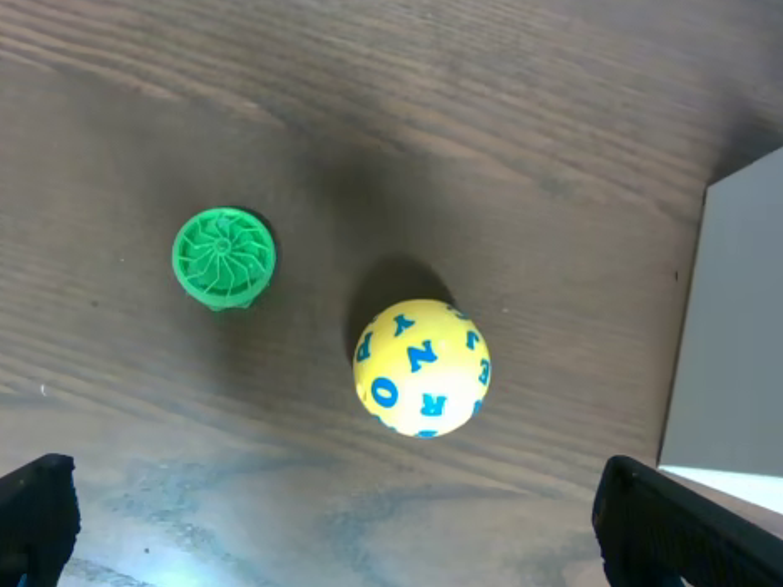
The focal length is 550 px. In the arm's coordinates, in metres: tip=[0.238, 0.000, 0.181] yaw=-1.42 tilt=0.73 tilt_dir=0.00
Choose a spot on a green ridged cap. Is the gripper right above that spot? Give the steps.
Green ridged cap: at (223, 258)
Going straight down, the gripper lands at: (274, 454)
Offset right in the picture ≈ -0.031 m
Offset up in the picture ≈ 0.096 m
Picture right, in the arm's axes = (cos(yaw), sin(yaw)) = (cos(-1.42), sin(-1.42)) = (0.150, -0.989)
Picture up, in the arm's axes = (-sin(yaw), cos(yaw)) = (0.989, 0.150)
Move = offset right * picture right + offset up * picture up = -0.031 * (0.150, -0.989) + 0.096 * (0.989, 0.150) = (0.090, 0.045) m
Goal = tip + move = (0.238, 0.000) + (0.090, 0.045) = (0.328, 0.045) m
Distance to move = sqrt(0.090^2 + 0.045^2) = 0.101 m
Lined up (within 0.02 m)? 0.101 >= 0.02, so no
